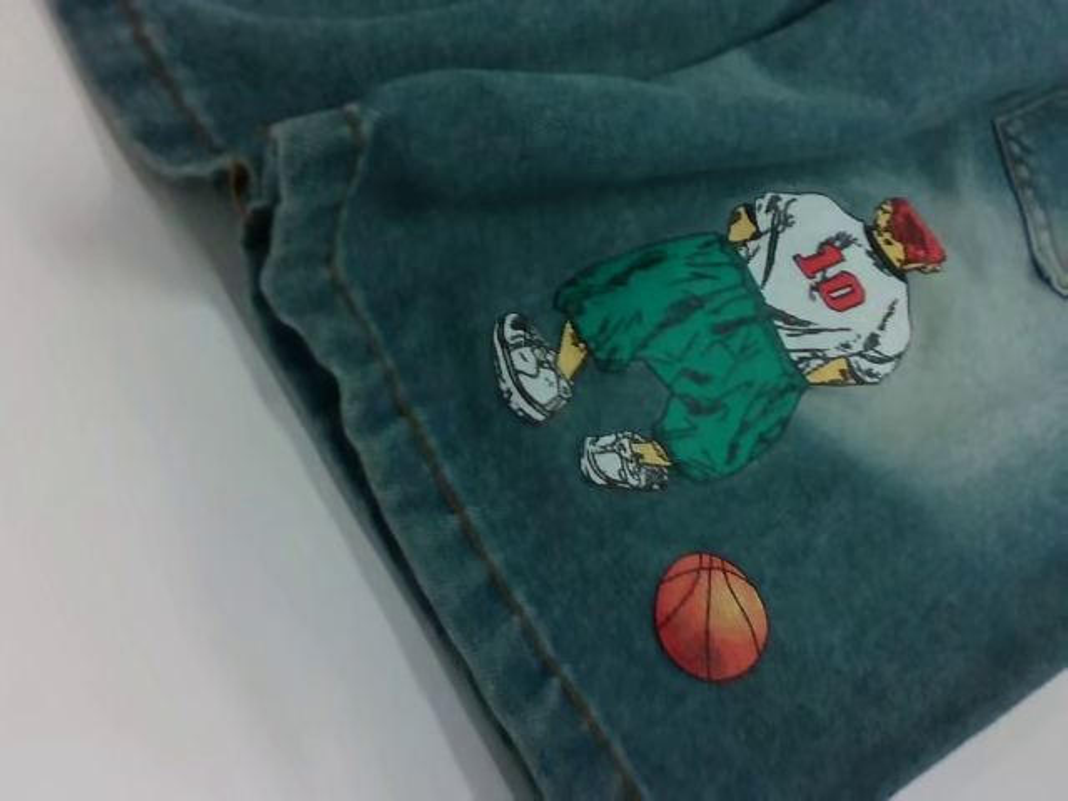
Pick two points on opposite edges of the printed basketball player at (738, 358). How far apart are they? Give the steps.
Real size ~ 5.5 cm
Edges: (688, 237), (772, 441)
Apparent size = sqrt((772 - 688)**2 + (441 - 237)**2) = 221 px
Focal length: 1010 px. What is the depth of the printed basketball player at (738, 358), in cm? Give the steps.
Distance = focal length * real size / apparent size = 1010 * 5.5 / 221 = 25.1 cm
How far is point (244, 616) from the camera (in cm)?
17.6
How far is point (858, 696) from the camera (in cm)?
22.5
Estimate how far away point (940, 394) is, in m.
0.28
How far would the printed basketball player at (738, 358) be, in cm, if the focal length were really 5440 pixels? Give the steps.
Distance = focal length * real size / apparent size = 5440 * 5.5 / 221 = 135.4 cm
